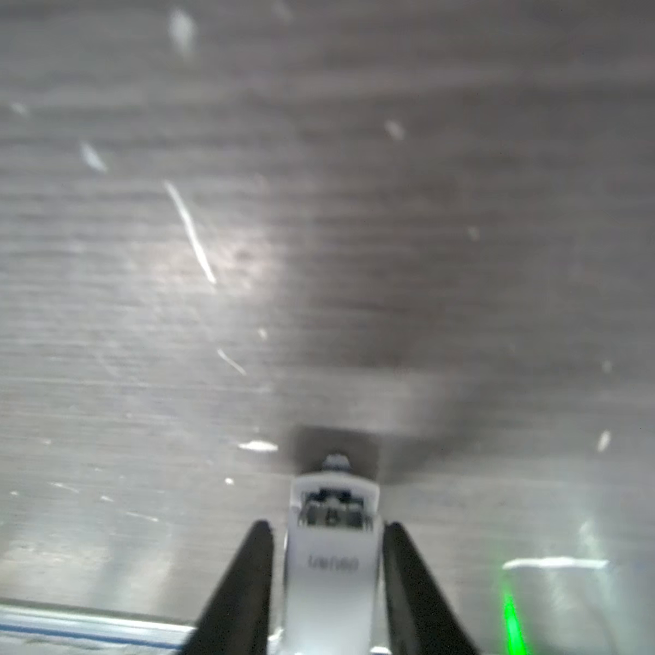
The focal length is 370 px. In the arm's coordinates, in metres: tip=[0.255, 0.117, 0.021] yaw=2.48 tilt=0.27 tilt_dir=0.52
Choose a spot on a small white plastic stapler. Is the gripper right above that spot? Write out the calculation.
Small white plastic stapler: at (333, 561)
Going straight down, the gripper lands at: (341, 539)
Offset right in the picture ≈ -0.001 m
Offset up in the picture ≈ 0.009 m (measured in the arm's xy plane; from this camera angle, the point appears below the landing spot)
Picture right, in the arm's axes = (cos(yaw), sin(yaw)) = (cos(2.48), sin(2.48)) = (-0.789, 0.614)
Picture up, in the arm's axes = (-sin(yaw), cos(yaw)) = (-0.614, -0.789)
Move = offset right × picture right + offset up × picture up = -0.001 × (-0.789, 0.614) + 0.009 × (-0.614, -0.789) = (-0.005, -0.008) m
New position = tip + move = (0.255, 0.117) + (-0.005, -0.008) = (0.250, 0.109) m
Distance to move = √((-0.005)² + (-0.008)²) = 0.009 m
Lined up (within 0.02 m)? 0.009 < 0.02, so yes
